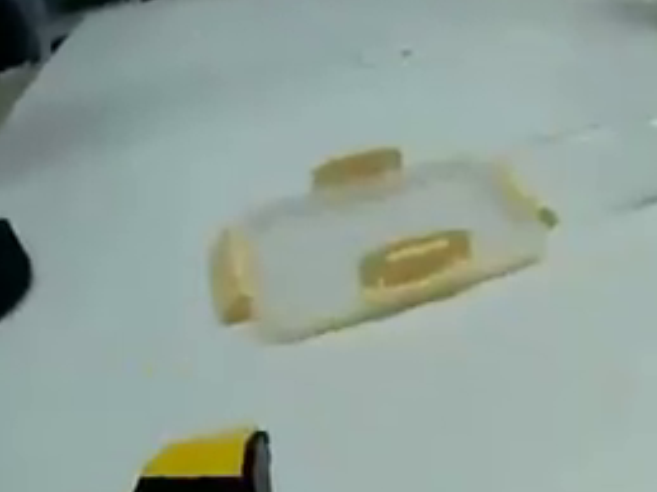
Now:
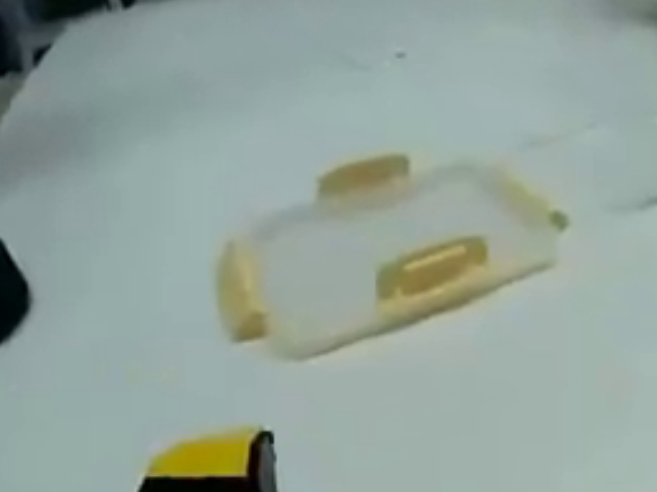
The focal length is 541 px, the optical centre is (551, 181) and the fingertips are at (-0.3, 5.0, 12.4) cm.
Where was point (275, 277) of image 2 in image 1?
[267, 265]
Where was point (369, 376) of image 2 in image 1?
[350, 362]
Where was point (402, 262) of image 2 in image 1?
[384, 252]
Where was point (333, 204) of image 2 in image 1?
[326, 195]
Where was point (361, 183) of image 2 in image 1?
[354, 176]
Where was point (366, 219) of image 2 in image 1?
[358, 211]
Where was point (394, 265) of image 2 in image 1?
[376, 254]
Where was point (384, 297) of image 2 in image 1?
[367, 286]
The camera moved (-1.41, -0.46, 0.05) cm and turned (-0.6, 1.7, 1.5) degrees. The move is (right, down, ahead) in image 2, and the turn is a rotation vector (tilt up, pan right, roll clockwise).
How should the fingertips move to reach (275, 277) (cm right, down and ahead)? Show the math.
In image 1: (267, 265)
Lens distortion: too large to triangulate
Estimated depth ~ 26.5 cm
Right of the camera ~ -15.1 cm
Down from the camera ~ 5.3 cm
From the fingertips = (right, down, depth) - fingertips = (-15.1, 5.3, 26.5) - (-0.3, 5.0, 12.4) = (-14.8, 0.3, 14.1) cm
Between the fingers? no
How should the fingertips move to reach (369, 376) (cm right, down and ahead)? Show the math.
In image 1: (350, 362)
Lens distortion: too large to triangulate
Estimated depth ~ 22.3 cm
Right of the camera ~ -8.2 cm
Down from the camera ~ 8.8 cm
From the fingertips = (right, down, depth) - fingertips = (-8.2, 8.8, 22.3) - (-0.3, 5.0, 12.4) = (-7.9, 3.8, 9.9) cm
Between the fingers? no
